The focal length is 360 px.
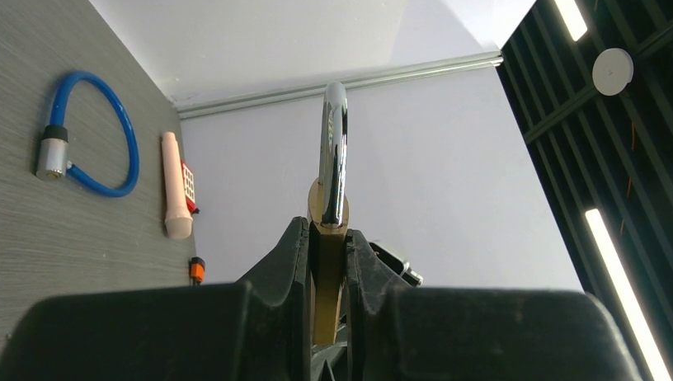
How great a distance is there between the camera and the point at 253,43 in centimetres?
79.2

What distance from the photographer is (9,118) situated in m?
0.352

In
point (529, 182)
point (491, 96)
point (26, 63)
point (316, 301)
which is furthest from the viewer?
point (491, 96)

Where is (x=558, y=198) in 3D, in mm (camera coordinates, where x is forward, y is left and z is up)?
(2526, -1600, -57)

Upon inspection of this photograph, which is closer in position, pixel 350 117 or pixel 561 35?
pixel 350 117

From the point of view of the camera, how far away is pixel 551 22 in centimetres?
246.7

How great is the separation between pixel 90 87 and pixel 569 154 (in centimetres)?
269.1

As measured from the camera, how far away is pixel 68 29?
491 mm

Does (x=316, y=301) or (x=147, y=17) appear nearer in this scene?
(x=316, y=301)

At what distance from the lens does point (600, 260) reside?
223.8 cm

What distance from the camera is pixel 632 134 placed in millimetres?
2068

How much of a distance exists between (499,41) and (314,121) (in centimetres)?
57.7

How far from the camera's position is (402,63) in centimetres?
101.5

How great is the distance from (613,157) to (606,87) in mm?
418

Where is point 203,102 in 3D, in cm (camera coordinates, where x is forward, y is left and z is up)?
(94.9, 35.4, 23.4)

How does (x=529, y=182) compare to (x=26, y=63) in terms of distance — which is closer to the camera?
(x=26, y=63)

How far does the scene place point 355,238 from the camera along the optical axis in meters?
0.124

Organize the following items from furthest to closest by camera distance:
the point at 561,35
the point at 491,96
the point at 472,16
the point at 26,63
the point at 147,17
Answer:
the point at 561,35 → the point at 491,96 → the point at 472,16 → the point at 147,17 → the point at 26,63

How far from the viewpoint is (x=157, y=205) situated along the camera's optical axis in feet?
2.195

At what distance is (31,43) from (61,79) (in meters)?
0.051

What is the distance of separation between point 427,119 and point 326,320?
3.142 ft

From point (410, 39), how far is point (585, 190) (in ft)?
6.673

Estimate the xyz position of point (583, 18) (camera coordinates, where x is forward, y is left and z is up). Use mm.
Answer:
(2174, -1537, 1069)
